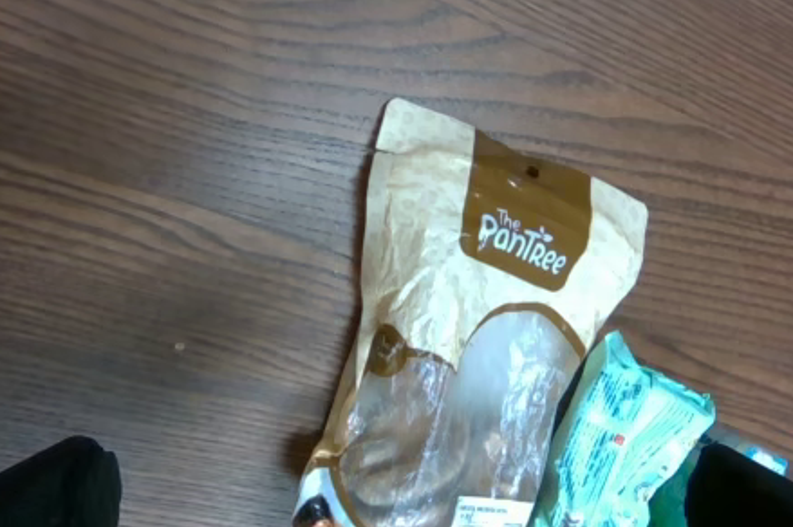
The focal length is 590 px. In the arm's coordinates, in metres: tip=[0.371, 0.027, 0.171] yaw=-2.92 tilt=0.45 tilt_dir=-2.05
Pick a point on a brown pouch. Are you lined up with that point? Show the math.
Brown pouch: pixel (503, 235)
Going straight down, the gripper lands at: (272, 292)
Error right in the image ≈ 0.100 m
Error up in the image ≈ 0.028 m
Image right, in the arm's axes = (cos(yaw), sin(yaw)) = (cos(-2.92), sin(-2.92)) = (-0.976, -0.220)
Image up, in the arm's axes = (-sin(yaw), cos(yaw)) = (0.220, -0.976)
Move = error right × image right + error up × image up = 0.100 × (-0.976, -0.220) + 0.028 × (0.220, -0.976) = (-0.091, -0.049) m
Goal = tip + move = (0.371, 0.027) + (-0.091, -0.049) = (0.280, -0.022) m
Length of the move = √((-0.091)² + (-0.049)²) = 0.103 m
Lined up (within 0.02 m)? 0.103 ≥ 0.02, so no
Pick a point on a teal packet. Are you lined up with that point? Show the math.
Teal packet: pixel (634, 423)
Going straight down, the gripper lands at: (272, 292)
Error right in the image ≈ 0.177 m
Error up in the image ≈ -0.069 m
Image right, in the arm's axes = (cos(yaw), sin(yaw)) = (cos(-2.92), sin(-2.92)) = (-0.976, -0.220)
Image up, in the arm's axes = (-sin(yaw), cos(yaw)) = (0.220, -0.976)
Move = error right × image right + error up × image up = 0.177 × (-0.976, -0.220) + (-0.069) × (0.220, -0.976) = (-0.188, 0.028) m
Goal = tip + move = (0.371, 0.027) + (-0.188, 0.028) = (0.183, 0.055) m
Length of the move = √((-0.188)² + 0.028²) = 0.190 m
Lined up (within 0.02 m)? 0.190 ≥ 0.02, so no
